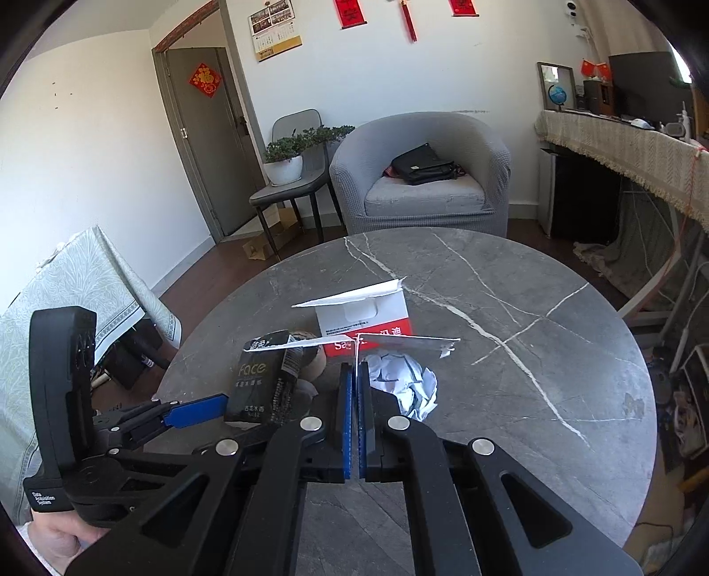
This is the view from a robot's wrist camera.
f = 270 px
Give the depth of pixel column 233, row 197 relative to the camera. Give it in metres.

About 2.33 m.

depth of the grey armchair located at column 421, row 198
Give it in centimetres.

About 96 cm.

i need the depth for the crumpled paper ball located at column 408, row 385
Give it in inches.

About 5 in.

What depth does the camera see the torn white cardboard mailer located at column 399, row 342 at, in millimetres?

About 138 mm.

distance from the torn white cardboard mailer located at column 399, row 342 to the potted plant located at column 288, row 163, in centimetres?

About 139 cm.

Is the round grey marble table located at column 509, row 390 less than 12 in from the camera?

Yes.

